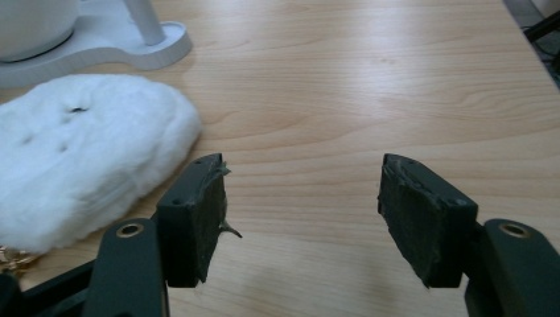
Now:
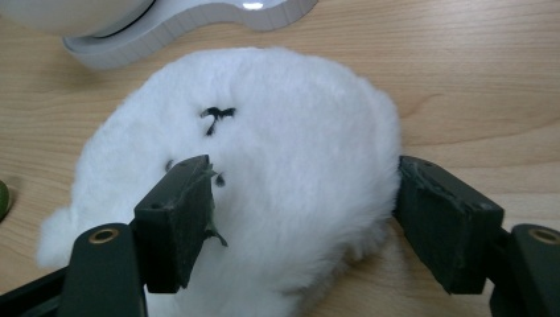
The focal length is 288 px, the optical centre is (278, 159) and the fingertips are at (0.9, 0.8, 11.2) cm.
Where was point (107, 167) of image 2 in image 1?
out of view
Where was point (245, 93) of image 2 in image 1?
[98, 97]
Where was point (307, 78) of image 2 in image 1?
[140, 89]
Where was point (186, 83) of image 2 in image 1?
[61, 91]
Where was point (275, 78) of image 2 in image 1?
[120, 89]
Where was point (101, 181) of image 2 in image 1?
out of view
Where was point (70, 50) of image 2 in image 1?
out of view
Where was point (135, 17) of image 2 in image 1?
[46, 49]
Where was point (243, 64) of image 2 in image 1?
[104, 81]
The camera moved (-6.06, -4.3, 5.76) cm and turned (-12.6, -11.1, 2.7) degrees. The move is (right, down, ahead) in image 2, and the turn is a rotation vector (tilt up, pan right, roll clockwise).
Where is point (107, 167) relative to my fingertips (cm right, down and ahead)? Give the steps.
Match in image 1: out of view, so can't triangulate
Depth ≈ 13.5 cm
Right of the camera = (x - centre x) × depth / focal length = (107 - 278) × 13.5 / 288 = -8.0 cm
Down from the camera = (y - centre y) × depth / focal length = (167 - 159) × 13.5 / 288 = 0.4 cm
Offset = (right, down, depth) - fingertips = (-8.0, 0.4, 13.5) - (0.9, 0.8, 11.2) = (-8.9, -0.4, 2.3) cm
Would the fingertips close on that exact spot? no
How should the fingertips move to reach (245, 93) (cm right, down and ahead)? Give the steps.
Match in image 1: (98, 97)
Lens distortion: small
Corrected for the turn = (98, 97) rotated by (12.6, 11.1, -2.7) degrees = (155, 43)
Shift in x = 155 - 245 = -90 px
Pixels from centre = 155 - 278 = -123 px
Depth = (focal length × move right - pixels from centre × move ahead) / shift = (288 × (-6.06) - (-123) × 5.76) / (-90) = (-1745.28 - (-708.48)) / (-90) = -1036.8 / (-90) = 11.5 cm
Right of the camera = (x - centre x) × depth / focal length = (245 - 278) × 11.5 / 288 = -1.3 cm
Down from the camera = (y - centre y) × depth / focal length = (93 - 159) × 11.5 / 288 = -2.6 cm
Offset = (right, down, depth) - fingertips = (-1.3, -2.6, 11.5) - (0.9, 0.8, 11.2) = (-2.2, -3.4, 0.3) cm
Would the fingertips close on that exact spot? no
